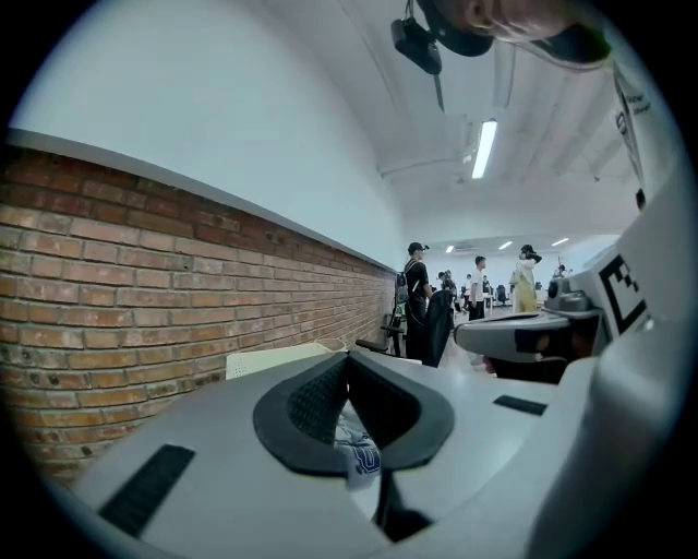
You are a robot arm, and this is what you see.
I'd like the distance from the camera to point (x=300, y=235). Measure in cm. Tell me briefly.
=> The depth at point (x=300, y=235) is 89.5 centimetres.
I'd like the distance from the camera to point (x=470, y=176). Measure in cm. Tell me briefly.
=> The depth at point (x=470, y=176) is 205.8 centimetres.
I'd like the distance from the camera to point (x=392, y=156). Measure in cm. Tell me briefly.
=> The depth at point (x=392, y=156) is 215.4 centimetres.
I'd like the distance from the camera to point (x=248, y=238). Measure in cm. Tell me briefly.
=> The depth at point (x=248, y=238) is 61.8 centimetres.
